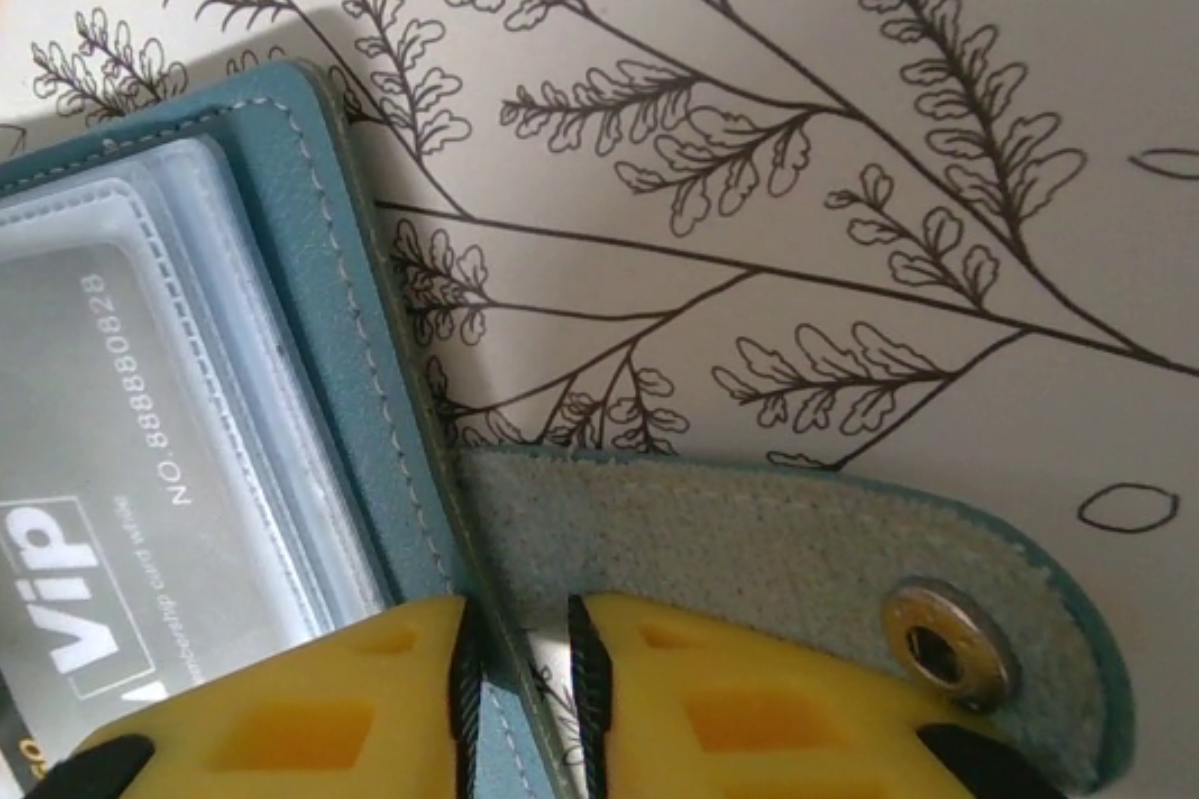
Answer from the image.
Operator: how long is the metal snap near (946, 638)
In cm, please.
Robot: Around 1.2 centimeters, longest side.
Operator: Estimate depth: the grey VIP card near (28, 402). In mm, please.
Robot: Its depth is about 99 millimeters.
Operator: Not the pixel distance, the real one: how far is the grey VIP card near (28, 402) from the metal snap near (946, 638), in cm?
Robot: The distance is about 9.7 centimeters.
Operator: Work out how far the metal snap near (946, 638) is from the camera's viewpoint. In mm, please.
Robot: Close to 72 millimeters.
